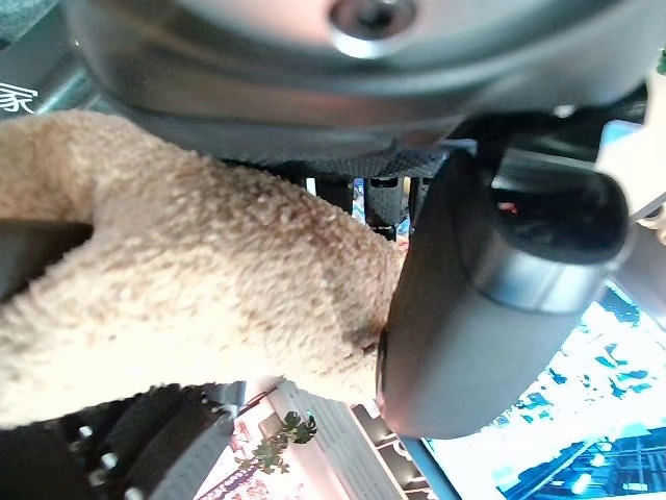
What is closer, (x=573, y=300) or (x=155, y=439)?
(x=573, y=300)

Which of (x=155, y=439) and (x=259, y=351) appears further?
(x=155, y=439)

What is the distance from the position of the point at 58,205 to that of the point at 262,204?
0.169 feet

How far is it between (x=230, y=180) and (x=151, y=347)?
42mm

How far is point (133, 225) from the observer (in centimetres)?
6.6

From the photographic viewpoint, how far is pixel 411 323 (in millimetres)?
69

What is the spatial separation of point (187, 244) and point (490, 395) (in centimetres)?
7.3

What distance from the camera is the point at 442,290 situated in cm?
6.0

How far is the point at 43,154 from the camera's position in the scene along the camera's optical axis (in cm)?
7.7

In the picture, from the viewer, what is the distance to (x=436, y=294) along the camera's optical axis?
2.42 inches

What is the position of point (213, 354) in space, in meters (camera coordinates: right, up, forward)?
(-0.034, -0.023, 0.078)

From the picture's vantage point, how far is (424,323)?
66 millimetres

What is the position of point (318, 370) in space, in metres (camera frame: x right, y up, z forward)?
(-0.009, -0.030, 0.087)

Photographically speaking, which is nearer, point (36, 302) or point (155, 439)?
point (36, 302)

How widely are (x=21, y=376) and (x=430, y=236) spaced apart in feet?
0.30

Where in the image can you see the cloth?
(188, 282)

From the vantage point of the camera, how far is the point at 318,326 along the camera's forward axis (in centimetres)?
8.1

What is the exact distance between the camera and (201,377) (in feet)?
0.27
